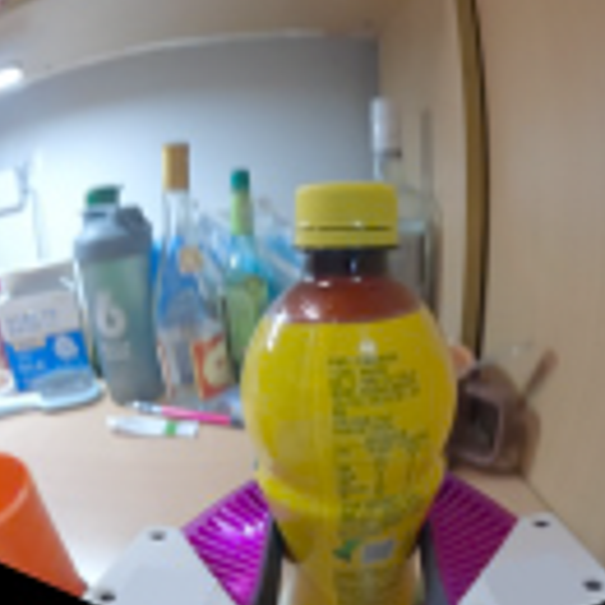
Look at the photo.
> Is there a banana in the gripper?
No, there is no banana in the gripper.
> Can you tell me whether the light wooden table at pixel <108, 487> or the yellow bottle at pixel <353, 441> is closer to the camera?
the yellow bottle
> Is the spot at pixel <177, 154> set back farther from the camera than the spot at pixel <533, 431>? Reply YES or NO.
YES
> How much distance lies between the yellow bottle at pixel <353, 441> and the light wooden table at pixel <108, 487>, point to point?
30.0 centimeters
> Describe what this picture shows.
A gripper with purple ribbed fingers is around a bottle with a yellow label and yellow cap, with other bottles, a shaker and an orange cup-like object around it.
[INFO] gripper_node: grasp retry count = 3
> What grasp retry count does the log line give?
The log line gives a grasp retry count of 3.
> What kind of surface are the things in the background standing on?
A light wooden surface
